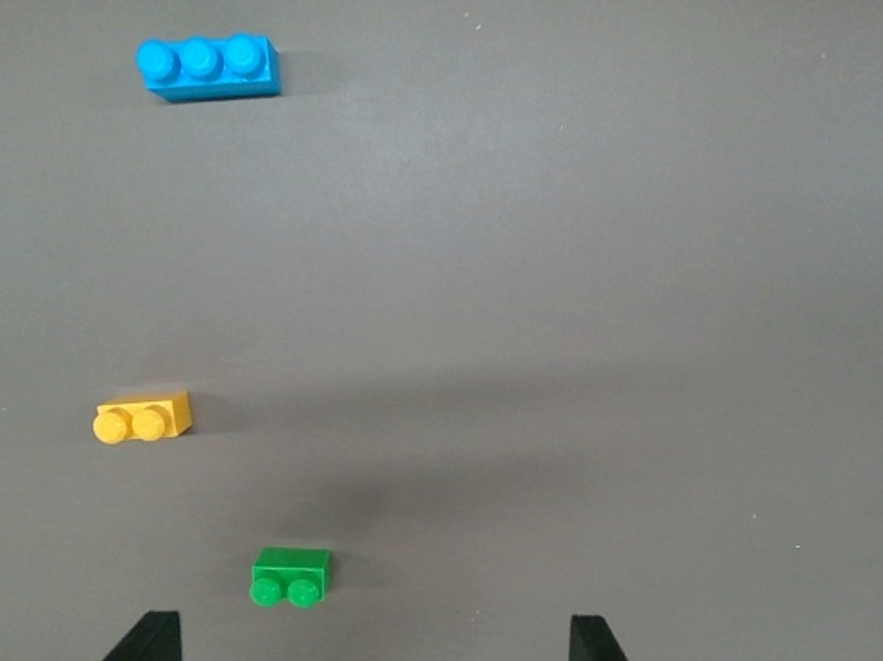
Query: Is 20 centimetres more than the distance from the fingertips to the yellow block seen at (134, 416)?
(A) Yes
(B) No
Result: B
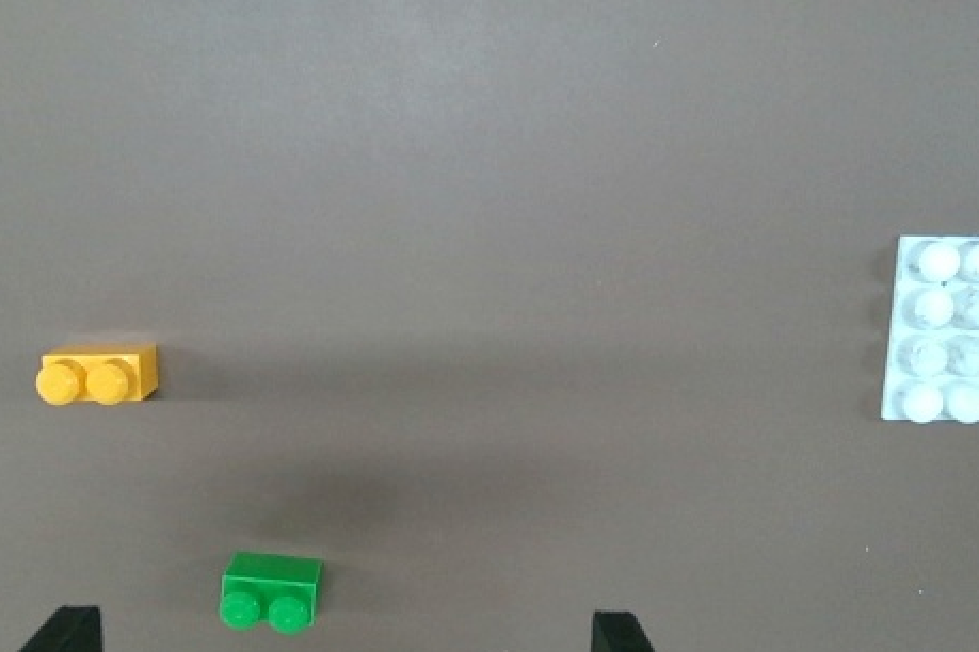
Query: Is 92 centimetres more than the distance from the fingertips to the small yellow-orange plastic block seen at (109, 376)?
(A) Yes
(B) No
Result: A
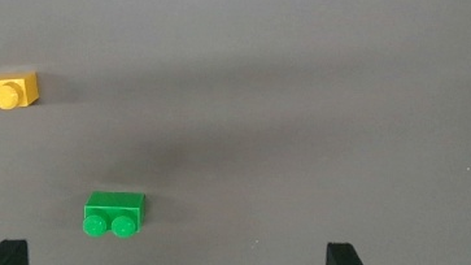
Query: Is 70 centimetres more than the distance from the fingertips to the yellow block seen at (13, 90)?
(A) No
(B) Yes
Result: B
